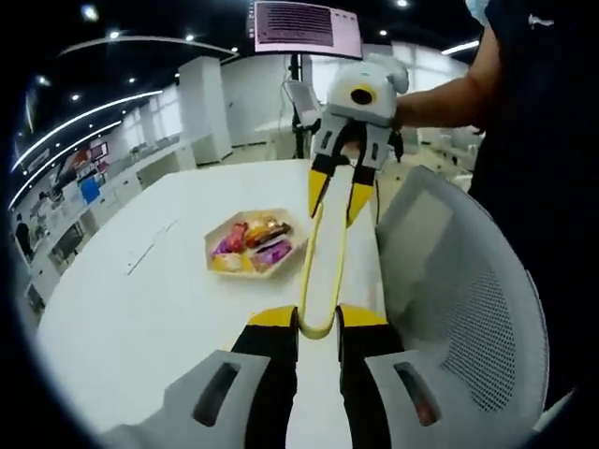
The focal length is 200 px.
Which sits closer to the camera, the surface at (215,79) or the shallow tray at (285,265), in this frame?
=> The shallow tray at (285,265).
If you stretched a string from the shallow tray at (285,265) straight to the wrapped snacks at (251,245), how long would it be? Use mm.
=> About 81 mm.
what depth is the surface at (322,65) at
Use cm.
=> About 332.0 cm.
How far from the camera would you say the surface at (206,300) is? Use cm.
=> About 28.1 cm.
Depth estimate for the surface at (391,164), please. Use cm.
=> About 285.6 cm.
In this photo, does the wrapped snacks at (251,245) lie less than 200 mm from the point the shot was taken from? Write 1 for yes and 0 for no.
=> 0
